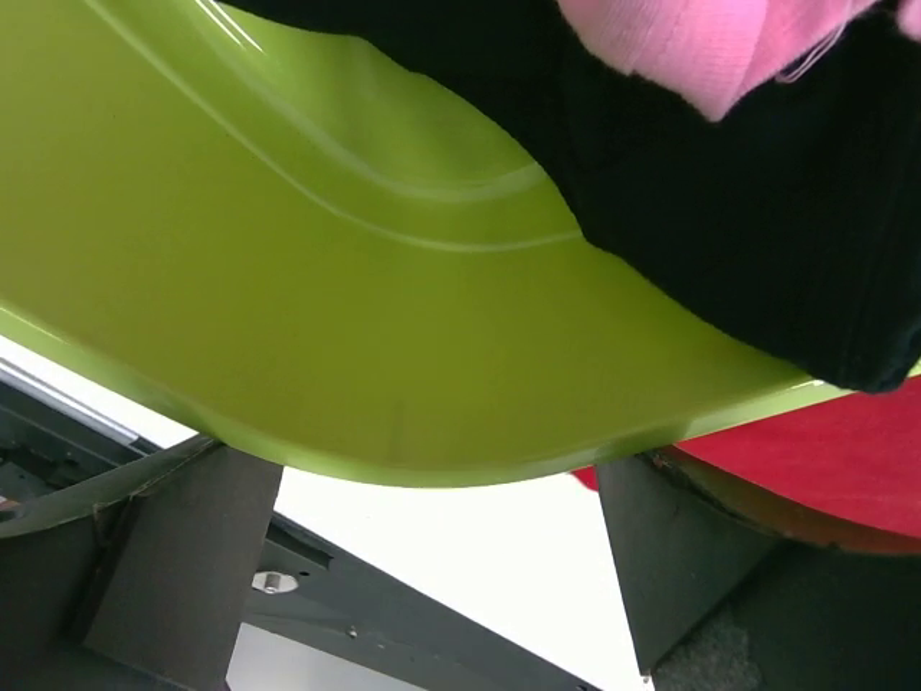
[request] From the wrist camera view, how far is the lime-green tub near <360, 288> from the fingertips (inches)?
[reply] 1.6 in
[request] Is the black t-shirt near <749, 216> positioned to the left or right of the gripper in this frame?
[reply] right
